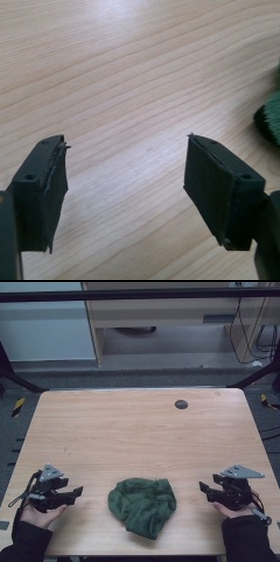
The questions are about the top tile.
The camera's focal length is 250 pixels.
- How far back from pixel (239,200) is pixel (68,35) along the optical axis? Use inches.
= 4.6
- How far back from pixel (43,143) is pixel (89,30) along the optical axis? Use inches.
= 4.3
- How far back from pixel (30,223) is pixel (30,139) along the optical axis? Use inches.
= 3.2
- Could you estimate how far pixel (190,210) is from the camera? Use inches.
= 5.9
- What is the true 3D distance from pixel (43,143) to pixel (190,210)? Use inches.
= 3.8
